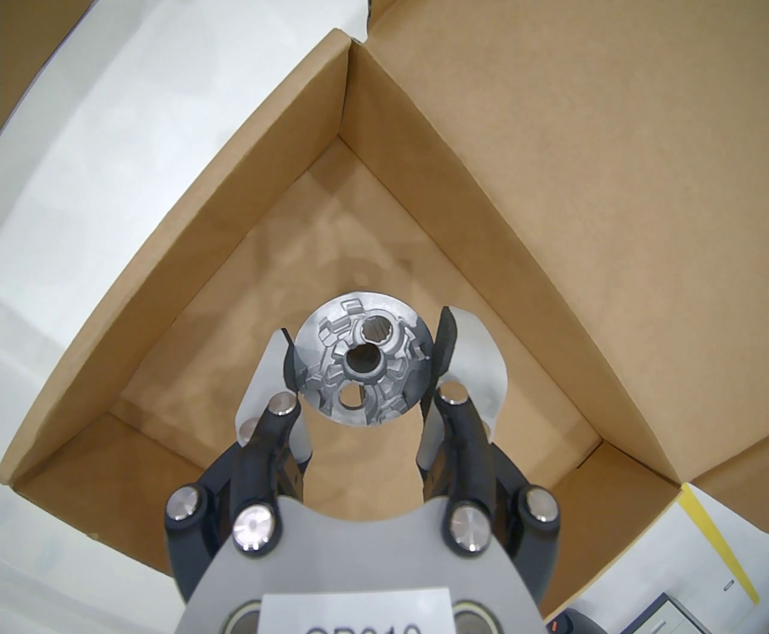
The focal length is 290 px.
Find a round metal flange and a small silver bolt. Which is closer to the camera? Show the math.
Round metal flange: pixel (367, 340), depth ≈ 11.2 cm
Small silver bolt: pixel (182, 502), depth ≈ 6.5 cm
Depths: 6.5 < 11.2
Closer: small silver bolt
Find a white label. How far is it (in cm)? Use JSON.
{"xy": [404, 610], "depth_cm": 4.5}
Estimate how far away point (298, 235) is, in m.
0.160
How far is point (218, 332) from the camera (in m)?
0.159
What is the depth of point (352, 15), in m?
0.144
